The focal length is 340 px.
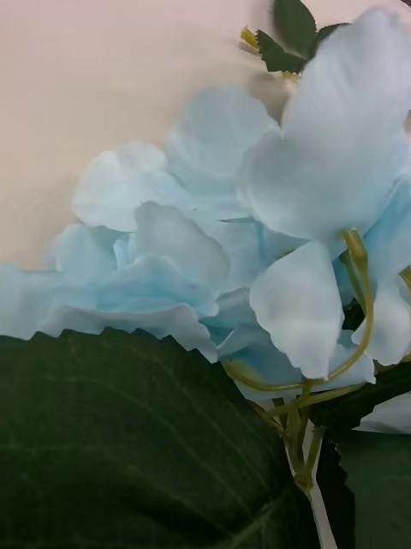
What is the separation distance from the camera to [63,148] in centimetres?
12.3

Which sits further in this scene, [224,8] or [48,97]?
[224,8]

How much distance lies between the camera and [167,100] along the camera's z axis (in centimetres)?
14.3

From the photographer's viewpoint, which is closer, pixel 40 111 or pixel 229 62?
pixel 40 111

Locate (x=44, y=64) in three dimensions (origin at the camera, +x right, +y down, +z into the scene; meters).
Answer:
(-0.060, -0.080, 0.126)

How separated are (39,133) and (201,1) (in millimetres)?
107

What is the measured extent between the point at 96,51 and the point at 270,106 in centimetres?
8.2

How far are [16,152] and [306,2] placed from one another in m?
0.18

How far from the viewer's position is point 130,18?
5.65 inches

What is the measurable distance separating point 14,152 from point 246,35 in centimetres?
12.1

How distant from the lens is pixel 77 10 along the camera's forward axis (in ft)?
0.44

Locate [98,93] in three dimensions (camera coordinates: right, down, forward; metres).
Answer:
(-0.041, -0.072, 0.132)

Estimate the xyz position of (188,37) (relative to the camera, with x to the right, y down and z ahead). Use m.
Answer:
(-0.007, -0.110, 0.153)

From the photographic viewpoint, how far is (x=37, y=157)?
0.390ft

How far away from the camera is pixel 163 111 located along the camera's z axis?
5.57 inches

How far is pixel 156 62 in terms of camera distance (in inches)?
5.69

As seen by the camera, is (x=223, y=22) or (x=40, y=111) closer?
(x=40, y=111)

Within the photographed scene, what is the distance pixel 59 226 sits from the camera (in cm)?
11.8

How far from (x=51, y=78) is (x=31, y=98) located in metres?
0.01

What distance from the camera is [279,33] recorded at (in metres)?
0.17

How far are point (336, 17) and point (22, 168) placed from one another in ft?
0.65
